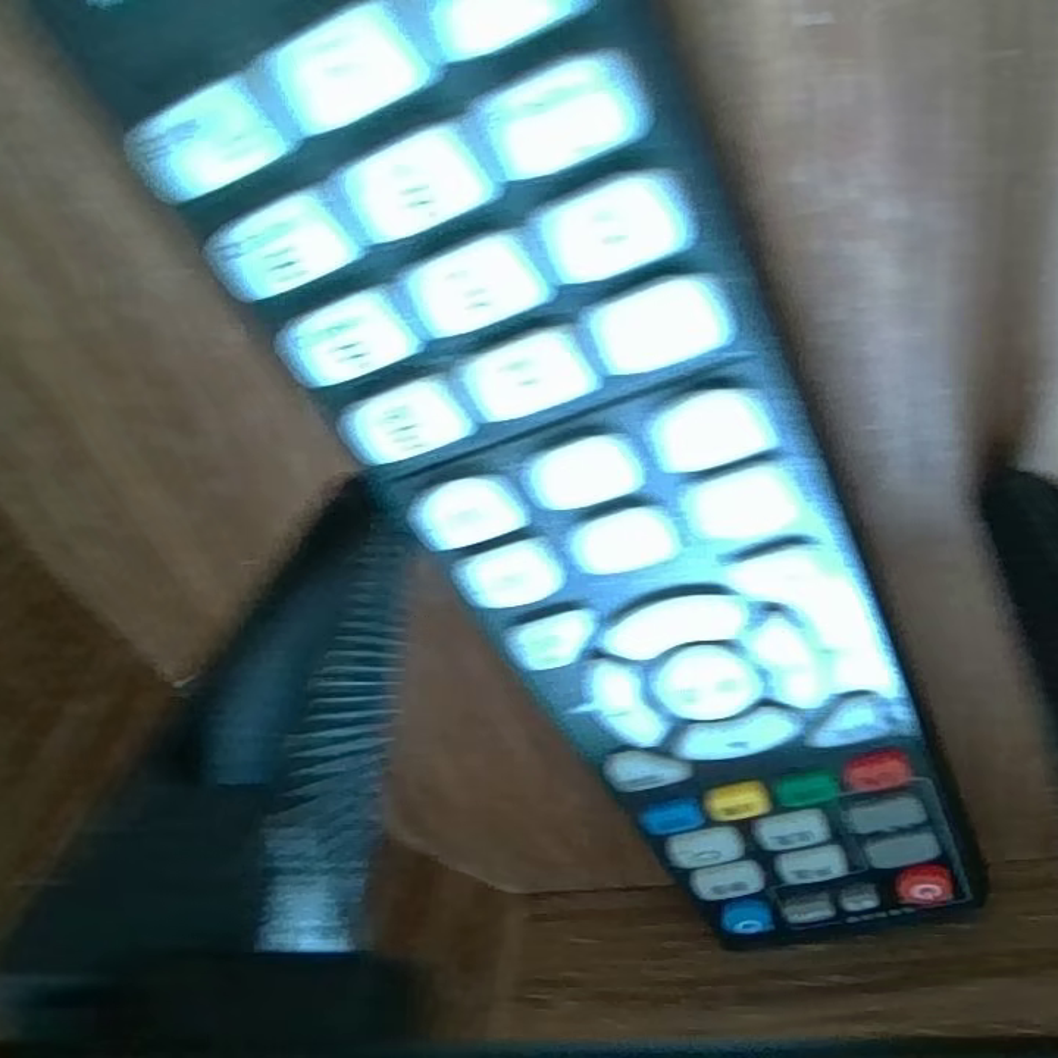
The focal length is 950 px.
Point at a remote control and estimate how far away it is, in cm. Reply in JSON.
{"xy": [423, 159], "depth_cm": 8.0}
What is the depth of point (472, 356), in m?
0.089
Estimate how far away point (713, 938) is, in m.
0.180
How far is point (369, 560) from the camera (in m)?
0.097
